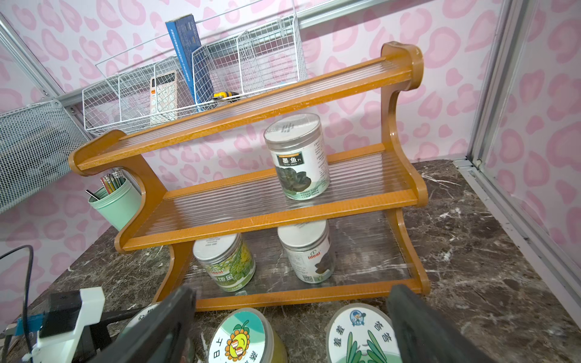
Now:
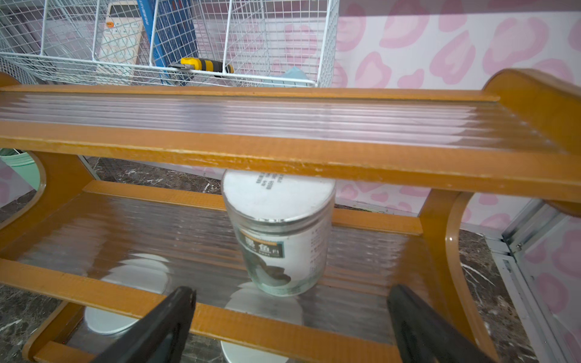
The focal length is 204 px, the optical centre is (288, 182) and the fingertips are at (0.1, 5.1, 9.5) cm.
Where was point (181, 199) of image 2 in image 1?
[231, 181]
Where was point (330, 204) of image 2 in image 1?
[320, 128]
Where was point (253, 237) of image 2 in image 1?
[286, 154]
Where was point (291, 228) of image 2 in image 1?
[304, 142]
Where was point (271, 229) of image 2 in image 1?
[294, 145]
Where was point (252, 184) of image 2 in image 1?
[279, 133]
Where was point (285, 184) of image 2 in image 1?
[295, 128]
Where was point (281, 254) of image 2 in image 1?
[302, 161]
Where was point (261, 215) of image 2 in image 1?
[288, 139]
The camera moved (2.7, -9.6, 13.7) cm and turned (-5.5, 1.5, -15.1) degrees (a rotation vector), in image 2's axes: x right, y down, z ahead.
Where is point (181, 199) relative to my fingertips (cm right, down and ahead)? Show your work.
Match in image 1: (231, 181)
Lens distortion: small
With the camera's turn undone = (231, 181) rotated by (5.5, -1.5, 15.1) degrees = (230, 146)
Disparity in y = 146 - 199 = -53 px
Pixels from centre = 146 - 182 = -36 px
Depth = (focal length * move down - pixels from centre * move ahead) / disparity = (204 * (-9.6) - (-36) * 13.7) / (-53) = (-1958.4 - (-493.2)) / (-53) = -1465.2 / (-53) = 27.6 cm
Right of the camera = (x - centre x) * depth / focal length = (181 - 288) * 27.6 / 204 = -14.5 cm
Down from the camera = (y - centre y) * depth / focal length = (199 - 182) * 27.6 / 204 = 2.3 cm
Offset = (right, down, depth) - fingertips = (-14.5, 2.3, 27.6) - (0.1, 5.1, 9.5) = (-14.6, -2.8, 18.1) cm
If I closed now, would that point be between the fingertips? no
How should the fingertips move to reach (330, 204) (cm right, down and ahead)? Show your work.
Match in image 1: (320, 128)
Lens distortion: small, but non-square pixels can throw off triangulation
Estimated depth ~ 13.9 cm
Right of the camera = (x - centre x) * depth / focal length = (330 - 288) * 13.9 / 204 = 2.9 cm
Down from the camera = (y - centre y) * depth / focal length = (204 - 182) * 13.9 / 204 = 1.5 cm
Offset = (right, down, depth) - fingertips = (2.9, 1.5, 13.9) - (0.1, 5.1, 9.5) = (2.8, -3.6, 4.4) cm
If I closed now, would that point be between the fingertips? no
